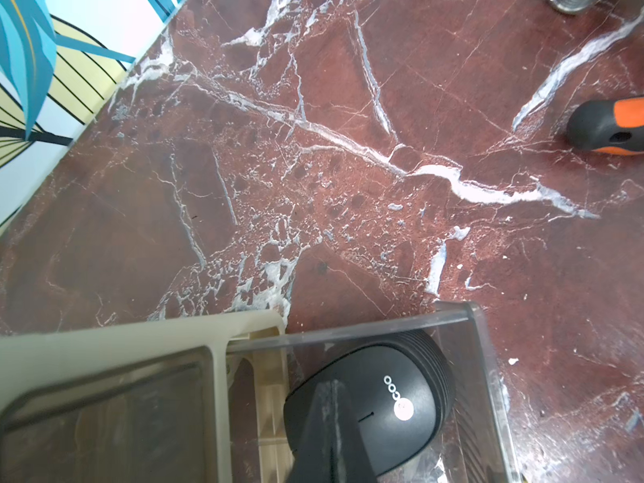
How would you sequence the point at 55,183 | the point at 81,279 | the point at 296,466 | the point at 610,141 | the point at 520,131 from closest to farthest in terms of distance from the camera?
the point at 296,466 < the point at 610,141 < the point at 520,131 < the point at 81,279 < the point at 55,183

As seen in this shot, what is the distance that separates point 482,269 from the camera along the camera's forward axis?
17.5 cm

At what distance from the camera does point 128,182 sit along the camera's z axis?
0.258 meters

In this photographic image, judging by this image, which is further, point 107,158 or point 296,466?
point 107,158

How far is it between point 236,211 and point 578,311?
24.3 cm

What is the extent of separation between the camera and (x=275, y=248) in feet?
0.696

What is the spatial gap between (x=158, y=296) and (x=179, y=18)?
260 millimetres

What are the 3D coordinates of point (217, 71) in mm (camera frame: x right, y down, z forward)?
(-97, -149, 255)

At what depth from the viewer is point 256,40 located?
25.0 centimetres

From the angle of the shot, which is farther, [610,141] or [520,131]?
[520,131]

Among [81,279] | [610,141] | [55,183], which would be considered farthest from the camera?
[55,183]

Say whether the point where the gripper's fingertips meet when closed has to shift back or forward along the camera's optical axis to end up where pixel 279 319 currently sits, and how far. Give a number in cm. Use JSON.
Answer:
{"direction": "forward", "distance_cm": 9.9}

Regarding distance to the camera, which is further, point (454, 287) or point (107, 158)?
point (107, 158)

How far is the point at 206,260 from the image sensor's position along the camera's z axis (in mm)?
224

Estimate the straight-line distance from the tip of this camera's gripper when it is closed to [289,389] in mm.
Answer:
109

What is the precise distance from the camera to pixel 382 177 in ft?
0.659

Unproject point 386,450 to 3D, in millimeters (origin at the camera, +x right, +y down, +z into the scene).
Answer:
(32, 96, 132)

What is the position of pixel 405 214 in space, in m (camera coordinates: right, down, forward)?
(0.060, -0.018, 0.192)

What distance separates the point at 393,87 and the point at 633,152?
154mm

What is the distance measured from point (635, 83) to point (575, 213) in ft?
0.304

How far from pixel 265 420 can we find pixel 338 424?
0.146m

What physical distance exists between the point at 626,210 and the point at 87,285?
1.353ft

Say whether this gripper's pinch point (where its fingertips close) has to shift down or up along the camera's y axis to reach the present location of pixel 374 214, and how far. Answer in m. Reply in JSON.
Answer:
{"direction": "up", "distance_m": 0.068}

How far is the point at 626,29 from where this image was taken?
177 millimetres

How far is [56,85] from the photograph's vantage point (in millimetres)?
278

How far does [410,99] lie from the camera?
0.206 m

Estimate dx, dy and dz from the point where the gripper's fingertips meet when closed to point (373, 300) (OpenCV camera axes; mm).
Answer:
(33, -11, 92)
